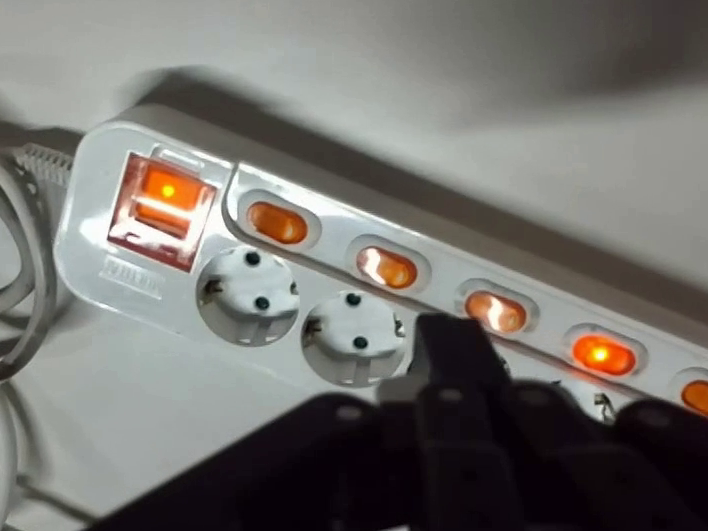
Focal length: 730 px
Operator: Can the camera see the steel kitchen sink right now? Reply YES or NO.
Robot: NO
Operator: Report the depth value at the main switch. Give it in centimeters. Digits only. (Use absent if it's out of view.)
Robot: 26.0
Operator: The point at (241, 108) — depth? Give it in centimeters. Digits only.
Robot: 28.3
